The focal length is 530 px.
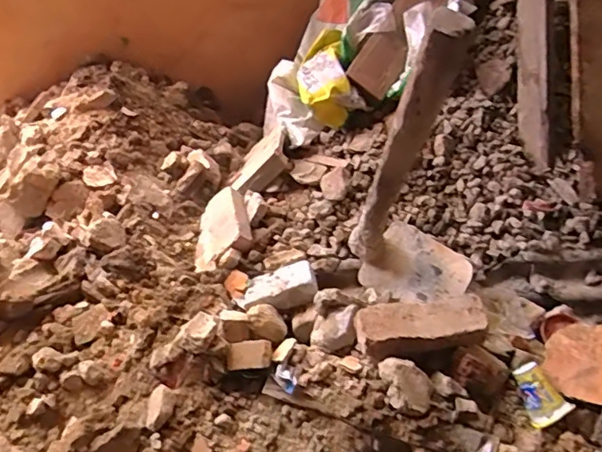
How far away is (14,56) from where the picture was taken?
1.500m

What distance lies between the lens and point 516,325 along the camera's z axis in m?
0.973

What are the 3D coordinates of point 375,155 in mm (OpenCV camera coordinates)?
(162, -153, 1151)

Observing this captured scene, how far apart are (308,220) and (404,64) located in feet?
1.374

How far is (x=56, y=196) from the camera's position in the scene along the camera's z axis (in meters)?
1.185

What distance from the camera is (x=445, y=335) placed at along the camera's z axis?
0.838 metres

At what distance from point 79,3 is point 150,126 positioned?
18.22 inches

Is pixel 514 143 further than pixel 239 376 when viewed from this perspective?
Yes

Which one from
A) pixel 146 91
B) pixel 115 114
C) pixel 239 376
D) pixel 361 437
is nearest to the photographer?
pixel 361 437

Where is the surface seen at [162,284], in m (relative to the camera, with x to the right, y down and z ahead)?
(-0.272, 0.115, 1.037)

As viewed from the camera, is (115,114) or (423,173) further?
(115,114)

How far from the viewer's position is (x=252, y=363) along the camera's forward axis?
86.7 centimetres

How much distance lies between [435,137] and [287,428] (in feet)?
2.170

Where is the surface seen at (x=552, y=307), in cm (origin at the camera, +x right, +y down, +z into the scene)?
(47.7, 15.5, 100.4)

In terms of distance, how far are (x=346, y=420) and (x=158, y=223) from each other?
597mm

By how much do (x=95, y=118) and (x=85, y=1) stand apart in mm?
428

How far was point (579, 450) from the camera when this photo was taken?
2.568 ft

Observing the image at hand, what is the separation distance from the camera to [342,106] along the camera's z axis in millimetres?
1207

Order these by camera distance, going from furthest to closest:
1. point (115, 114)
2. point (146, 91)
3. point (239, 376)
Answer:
point (146, 91), point (115, 114), point (239, 376)

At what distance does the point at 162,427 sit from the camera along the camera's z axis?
0.867m

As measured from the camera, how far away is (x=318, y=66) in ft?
4.008

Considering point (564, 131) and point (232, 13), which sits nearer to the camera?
point (564, 131)

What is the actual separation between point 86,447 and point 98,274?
0.317 metres
